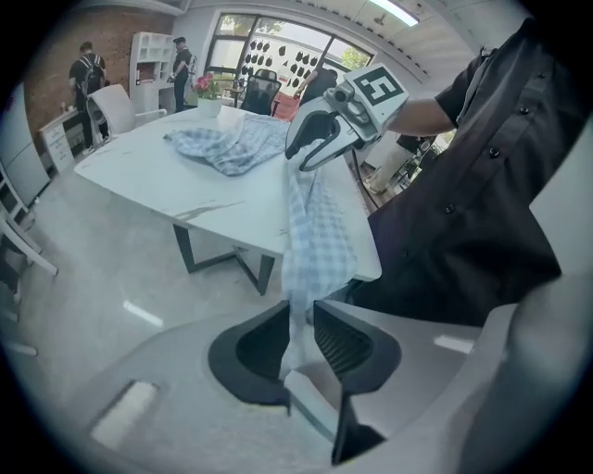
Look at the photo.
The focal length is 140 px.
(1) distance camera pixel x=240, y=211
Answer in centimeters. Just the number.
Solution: 18.2
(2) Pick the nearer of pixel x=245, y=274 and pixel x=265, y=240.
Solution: pixel x=265, y=240
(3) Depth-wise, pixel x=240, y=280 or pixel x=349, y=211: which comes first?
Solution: pixel x=349, y=211
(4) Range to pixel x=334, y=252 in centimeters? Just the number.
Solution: 20.1
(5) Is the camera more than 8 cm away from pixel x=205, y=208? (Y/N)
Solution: Y
